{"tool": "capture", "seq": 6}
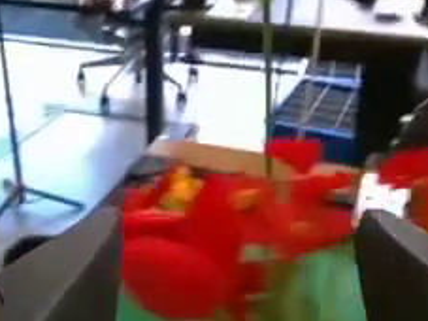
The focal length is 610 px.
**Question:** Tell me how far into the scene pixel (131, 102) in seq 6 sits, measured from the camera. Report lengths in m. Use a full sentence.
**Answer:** Seen from the camera, pixel (131, 102) in seq 6 lies at a depth of 3.19m.

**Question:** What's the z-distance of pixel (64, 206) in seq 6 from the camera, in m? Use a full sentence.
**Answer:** Measured from the camera, pixel (64, 206) in seq 6 is 2.33m away.

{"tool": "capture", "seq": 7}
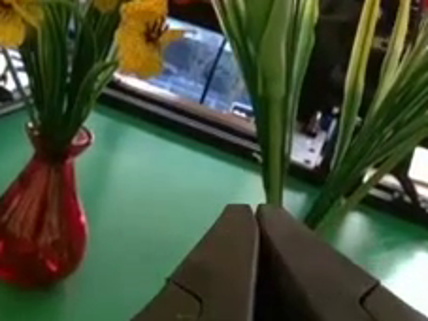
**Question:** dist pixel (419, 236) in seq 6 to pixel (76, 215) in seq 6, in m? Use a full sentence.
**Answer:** The actual distance between pixel (419, 236) in seq 6 and pixel (76, 215) in seq 6 is close to 2.27m.

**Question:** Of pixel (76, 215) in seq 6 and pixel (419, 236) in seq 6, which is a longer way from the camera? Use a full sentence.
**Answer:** Measured from the camera, the farther of pixel (76, 215) in seq 6 and pixel (419, 236) in seq 6 is pixel (76, 215) in seq 6.

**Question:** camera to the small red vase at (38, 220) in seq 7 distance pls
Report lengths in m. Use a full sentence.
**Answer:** Judging by eye, the small red vase at (38, 220) in seq 7 is 0.38m from the camera.

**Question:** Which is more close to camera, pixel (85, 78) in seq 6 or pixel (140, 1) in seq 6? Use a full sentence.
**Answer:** Of pixel (85, 78) in seq 6 and pixel (140, 1) in seq 6, nearest the camera position is pixel (140, 1) in seq 6.

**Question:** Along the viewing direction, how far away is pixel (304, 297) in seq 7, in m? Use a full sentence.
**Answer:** Looking through the camera, pixel (304, 297) in seq 7 is about 0.07m away.

